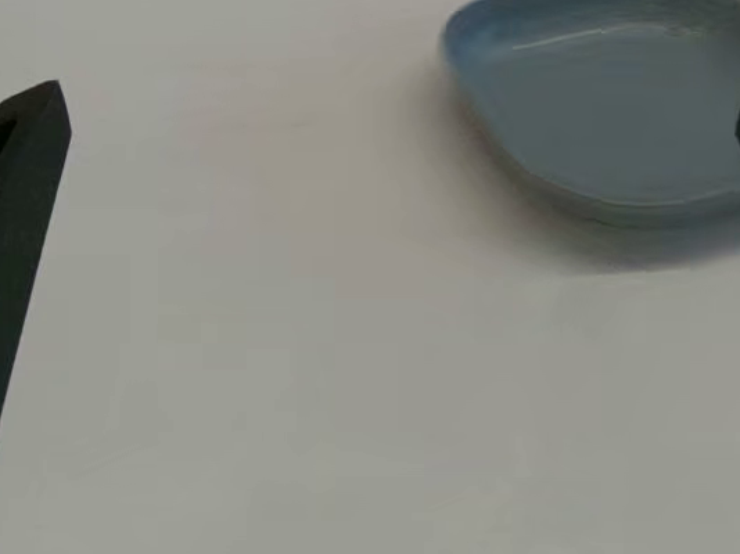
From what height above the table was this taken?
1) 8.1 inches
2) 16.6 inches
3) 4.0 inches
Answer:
1
